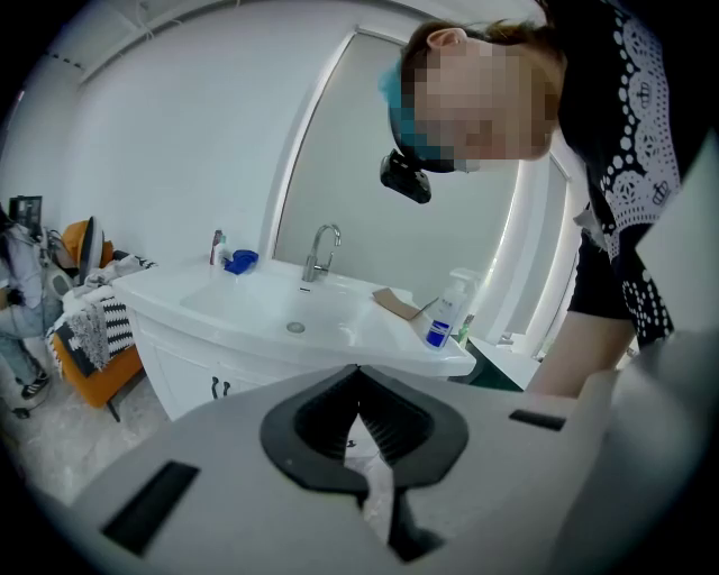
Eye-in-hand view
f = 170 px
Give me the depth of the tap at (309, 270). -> 69.3 cm
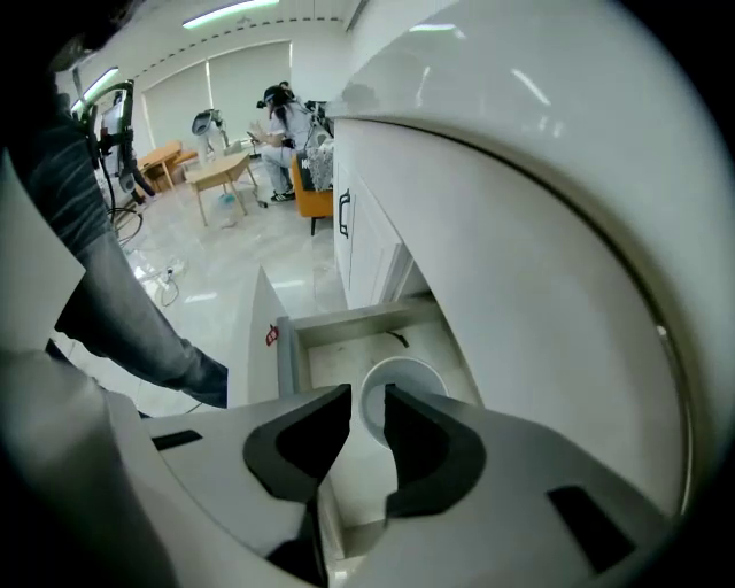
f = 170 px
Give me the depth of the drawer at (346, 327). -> 20.9 cm
